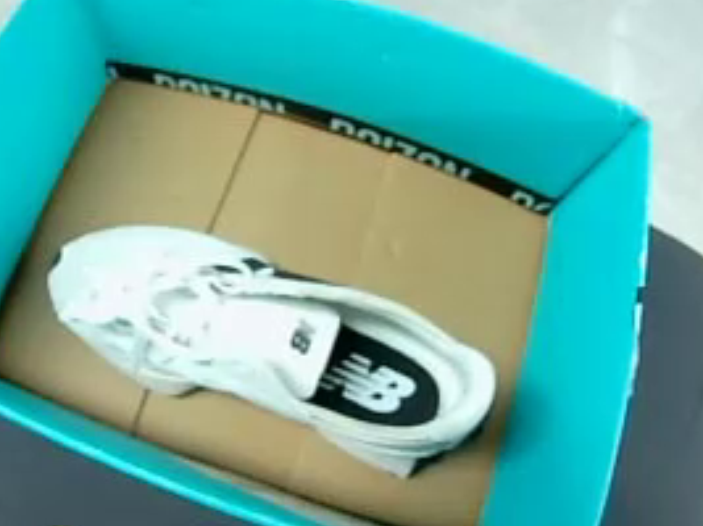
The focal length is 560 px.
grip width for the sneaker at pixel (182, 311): 7 centimetres.
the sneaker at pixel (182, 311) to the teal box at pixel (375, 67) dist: 20 centimetres.
